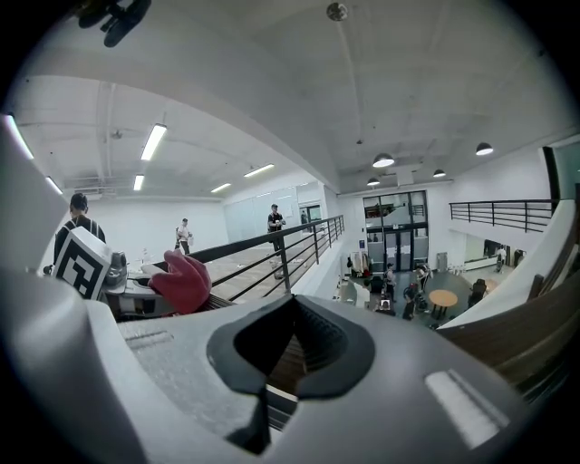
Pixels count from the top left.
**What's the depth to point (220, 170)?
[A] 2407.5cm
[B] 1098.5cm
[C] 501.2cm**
C

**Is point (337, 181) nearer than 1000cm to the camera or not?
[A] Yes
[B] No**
A

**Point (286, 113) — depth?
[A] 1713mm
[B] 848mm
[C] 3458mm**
A

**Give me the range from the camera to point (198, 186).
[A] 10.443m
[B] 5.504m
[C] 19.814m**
B

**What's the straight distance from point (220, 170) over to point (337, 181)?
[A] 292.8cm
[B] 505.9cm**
B

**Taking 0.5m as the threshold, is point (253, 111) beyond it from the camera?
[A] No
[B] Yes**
B

